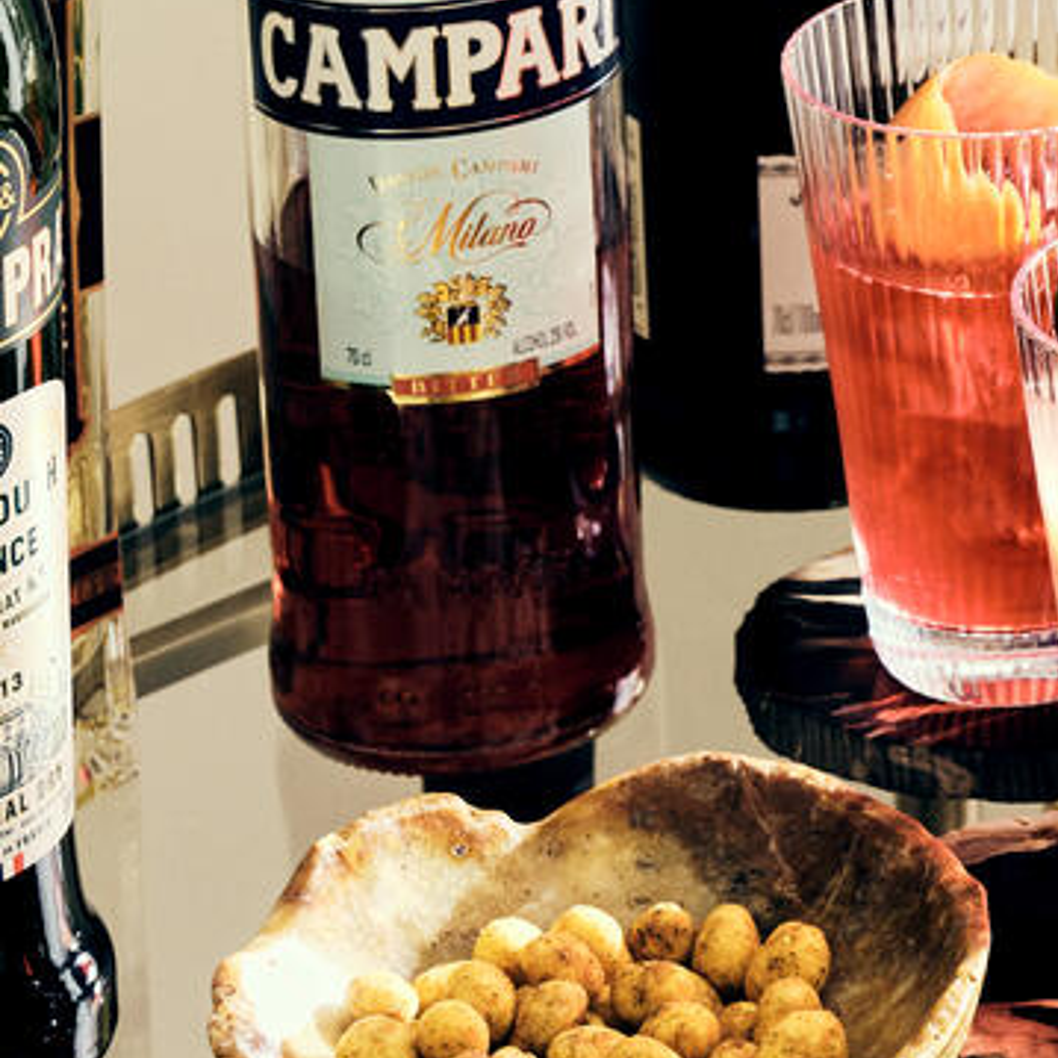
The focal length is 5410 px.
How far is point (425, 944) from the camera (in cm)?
101.0
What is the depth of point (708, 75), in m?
1.164
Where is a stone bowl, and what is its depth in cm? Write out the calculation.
Pixel: (614, 867)
Edges: (213, 1050), (985, 944)
Size in pixels = √((985 - 213)² + (1050 - 944)²) = 779 px
Actual size ≈ 14.3 cm
Distance = focal length × actual size / size in pixels = 5410 × 14.3 / 779 = 99.3 cm
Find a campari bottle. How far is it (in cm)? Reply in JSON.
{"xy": [437, 104], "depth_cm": 103.1}
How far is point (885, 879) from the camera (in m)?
1.008
